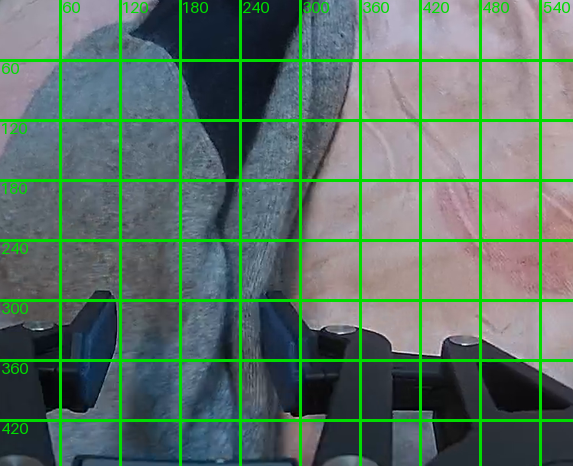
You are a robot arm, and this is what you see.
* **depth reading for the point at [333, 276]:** 7.0 inches.
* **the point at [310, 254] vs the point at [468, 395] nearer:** The point at [468, 395].
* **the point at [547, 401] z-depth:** 3.1 inches.
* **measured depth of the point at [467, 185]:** 6.5 inches.
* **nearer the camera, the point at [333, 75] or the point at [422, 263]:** The point at [422, 263].
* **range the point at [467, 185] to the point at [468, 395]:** 3.9 inches.
